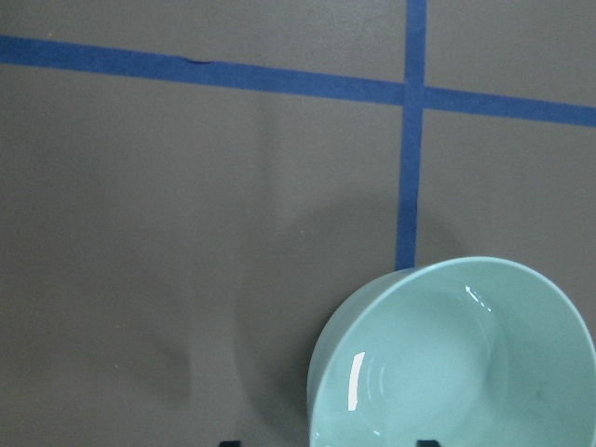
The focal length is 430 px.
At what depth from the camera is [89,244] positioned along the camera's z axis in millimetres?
166

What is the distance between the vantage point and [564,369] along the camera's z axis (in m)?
0.18

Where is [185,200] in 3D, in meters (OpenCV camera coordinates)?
(-0.045, -0.010, 0.173)

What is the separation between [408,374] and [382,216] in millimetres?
73

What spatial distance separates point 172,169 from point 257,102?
0.144ft

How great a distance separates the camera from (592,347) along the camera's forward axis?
168mm

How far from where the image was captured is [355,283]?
0.19m

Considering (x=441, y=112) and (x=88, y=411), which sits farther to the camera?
(x=441, y=112)

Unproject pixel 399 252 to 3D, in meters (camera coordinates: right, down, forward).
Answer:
(0.046, 0.012, 0.196)

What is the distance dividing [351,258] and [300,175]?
0.141 ft

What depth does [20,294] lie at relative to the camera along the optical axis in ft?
0.53

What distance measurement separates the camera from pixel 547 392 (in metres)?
0.19

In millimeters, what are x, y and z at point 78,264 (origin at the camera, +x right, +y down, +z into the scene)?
(-84, 15, 166)

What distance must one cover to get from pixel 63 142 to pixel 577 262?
0.793 ft

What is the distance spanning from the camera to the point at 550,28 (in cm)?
20.7

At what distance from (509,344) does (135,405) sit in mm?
165

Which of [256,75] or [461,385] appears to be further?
[461,385]

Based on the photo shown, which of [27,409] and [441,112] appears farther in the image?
[441,112]

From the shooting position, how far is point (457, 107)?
198 millimetres

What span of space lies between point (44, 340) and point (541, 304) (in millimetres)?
194

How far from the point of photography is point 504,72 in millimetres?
203
